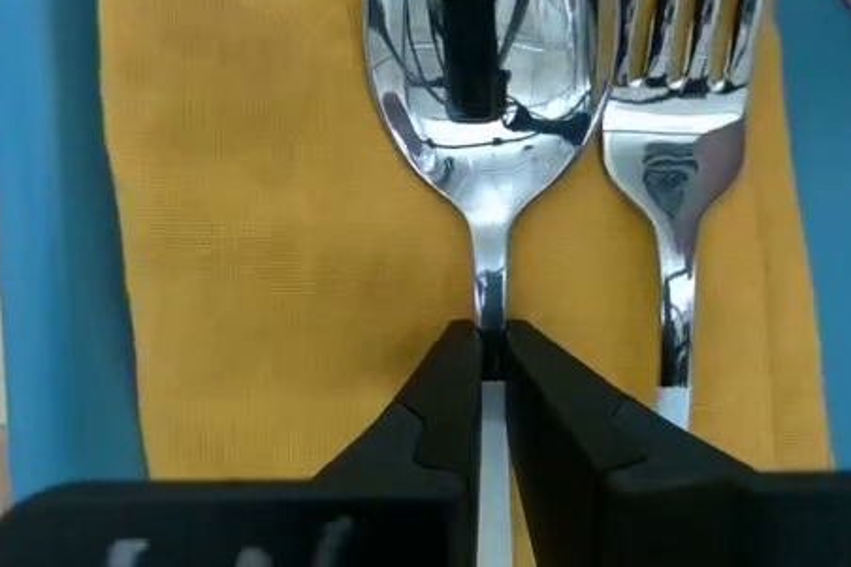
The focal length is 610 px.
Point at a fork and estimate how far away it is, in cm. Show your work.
Pixel: (678, 95)
Edges: (603, 139), (741, 160)
Apparent span = √((741 − 603)² + (160 − 139)²) = 140 px
Actual span ≈ 2.6 cm
Depth = focal length × actual span / apparent span = 610 × 2.6 / 140 = 11.3 cm
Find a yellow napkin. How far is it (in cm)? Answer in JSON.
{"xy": [298, 262], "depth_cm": 11.1}
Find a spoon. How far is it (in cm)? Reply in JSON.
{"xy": [490, 0], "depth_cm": 10.2}
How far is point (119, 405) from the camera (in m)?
0.115
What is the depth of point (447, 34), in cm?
10.3
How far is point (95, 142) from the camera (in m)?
0.113
